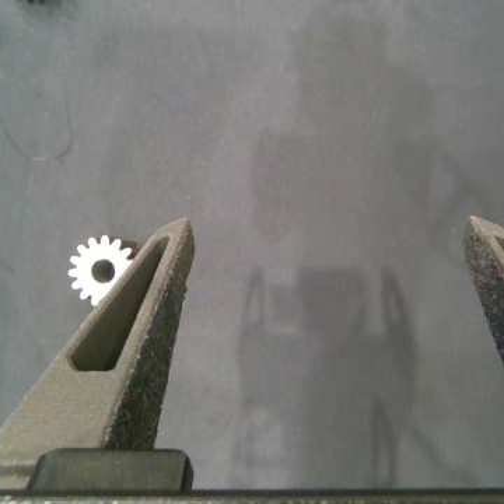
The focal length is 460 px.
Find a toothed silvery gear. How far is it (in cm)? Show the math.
Position in the image: (101, 261)
Endpoints: (76, 289), (117, 239)
Size in pixels = √((117 − 76)² + (289 − 239)²) = 65 px
Real size ≈ 3.8 cm
Distance from the camera = focal length × real size ÷ size in pixels = 460 × 3.8 ÷ 65 = 26.9 cm
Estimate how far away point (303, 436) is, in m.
0.286
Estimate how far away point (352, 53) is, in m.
0.290
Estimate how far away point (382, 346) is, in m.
0.286
